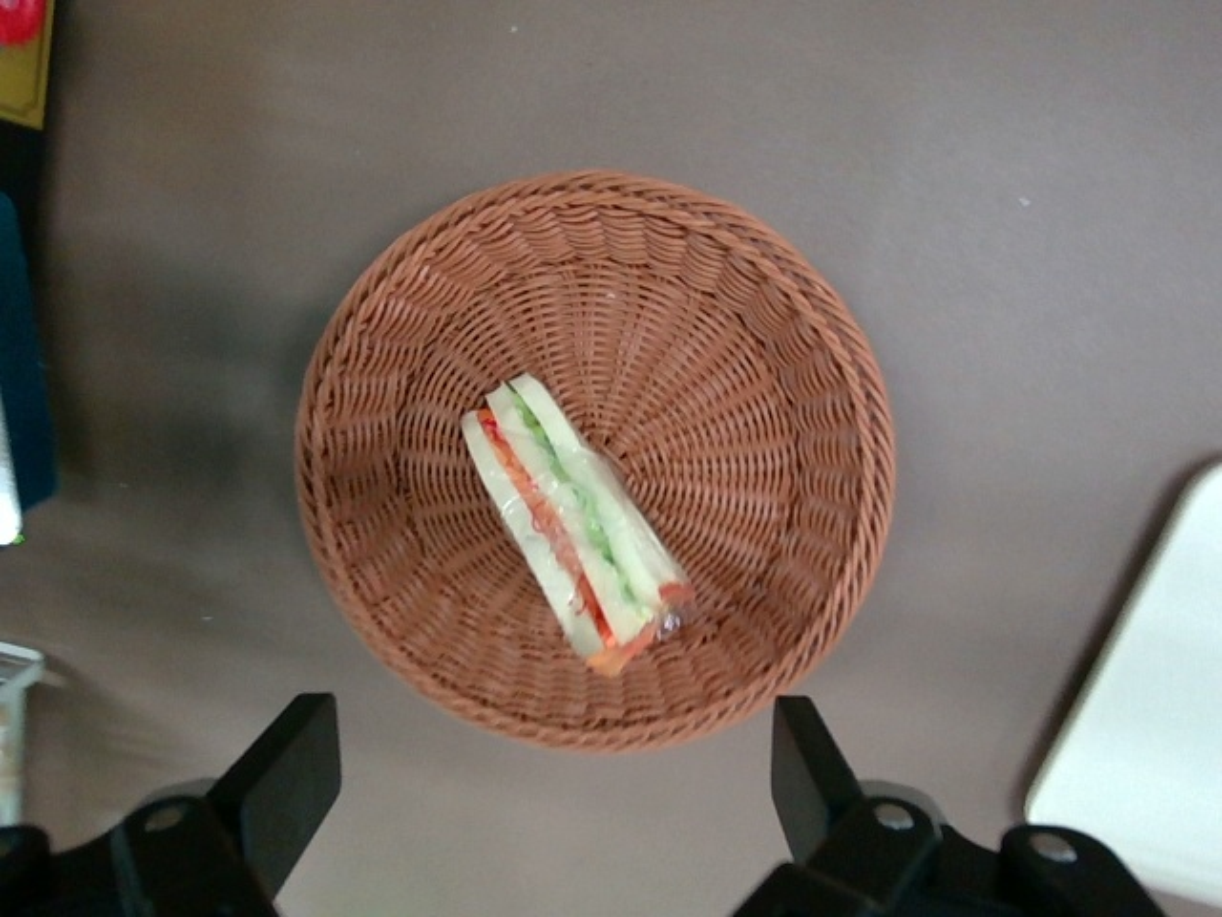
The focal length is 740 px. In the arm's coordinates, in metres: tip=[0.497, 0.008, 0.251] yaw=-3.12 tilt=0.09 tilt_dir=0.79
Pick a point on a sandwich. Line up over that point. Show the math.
Sandwich: at (577, 532)
Spot straight below the gripper: (610, 499)
Gap right in the picture ≈ -0.014 m
Gap up in the picture ≈ -0.012 m
Picture right, in the arm's axes = (cos(yaw), sin(yaw)) = (cos(-3.12), sin(-3.12)) = (-1.000, -0.022)
Picture up, in the arm's axes = (-sin(yaw), cos(yaw)) = (0.022, -1.000)
Move = gap right × picture right + gap up × picture up = -0.014 × (-1.000, -0.022) + (-0.012) × (0.022, -1.000) = (0.014, 0.012) m
New position = tip + move = (0.497, 0.008) + (0.014, 0.012) = (0.511, 0.020) m
Distance to move = √(0.014² + 0.012²) = 0.018 m
Lined up already (within 0.02 m)? 0.018 < 0.02, so yes
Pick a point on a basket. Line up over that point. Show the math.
Basket: at (707, 383)
Spot straight below the gripper: (610, 499)
Gap right in the picture ≈ 0.046 m
Gap up in the picture ≈ 0.044 m
Picture right, in the arm's axes = (cos(yaw), sin(yaw)) = (cos(-3.12), sin(-3.12)) = (-1.000, -0.022)
Picture up, in the arm's axes = (-sin(yaw), cos(yaw)) = (0.022, -1.000)
Move = gap right × picture right + gap up × picture up = 0.046 × (-1.000, -0.022) + 0.044 × (0.022, -1.000) = (-0.045, -0.045) m
New position = tip + move = (0.497, 0.008) + (-0.045, -0.045) = (0.452, -0.037) m
Distance to move = √((-0.045)² + (-0.045)²) = 0.064 m
Lined up already (within 0.02 m)? 0.064 ≥ 0.02, so no
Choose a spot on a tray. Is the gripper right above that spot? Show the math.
Tray: at (1148, 746)
Spot straight below the gripper: (610, 499)
Gap right in the picture ≈ 0.312 m
Gap up in the picture ≈ -0.174 m
Picture right, in the arm's axes = (cos(yaw), sin(yaw)) = (cos(-3.12), sin(-3.12)) = (-1.000, -0.022)
Picture up, in the arm's axes = (-sin(yaw), cos(yaw)) = (0.022, -1.000)
Move = gap right × picture right + gap up × picture up = 0.312 × (-1.000, -0.022) + (-0.174) × (0.022, -1.000) = (-0.316, 0.167) m
New position = tip + move = (0.497, 0.008) + (-0.316, 0.167) = (0.181, 0.175) m
Distance to move = √((-0.316)² + 0.167²) = 0.357 m
Lined up (within 0.02 m)? 0.357 ≥ 0.02, so no
